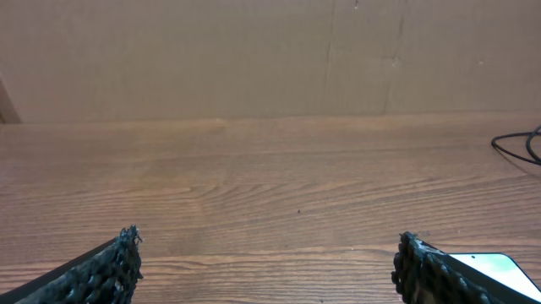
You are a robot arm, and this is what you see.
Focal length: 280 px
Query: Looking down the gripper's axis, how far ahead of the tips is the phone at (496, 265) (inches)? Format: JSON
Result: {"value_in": 5}
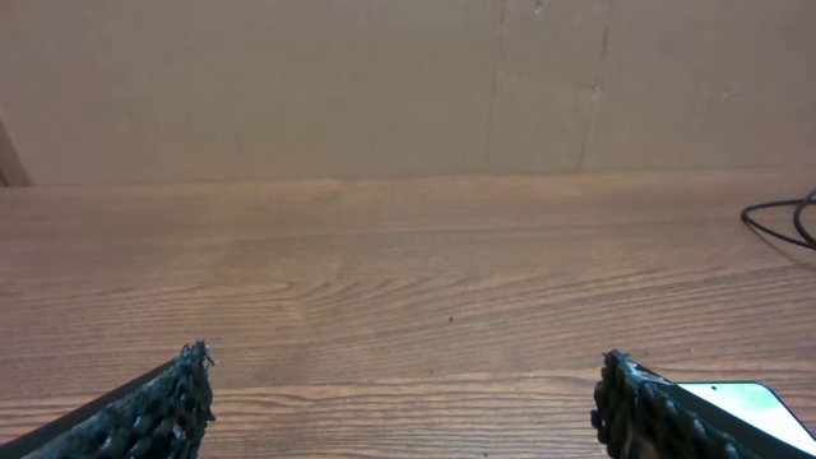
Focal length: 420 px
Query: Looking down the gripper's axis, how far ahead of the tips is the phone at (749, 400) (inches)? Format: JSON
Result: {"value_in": 5}
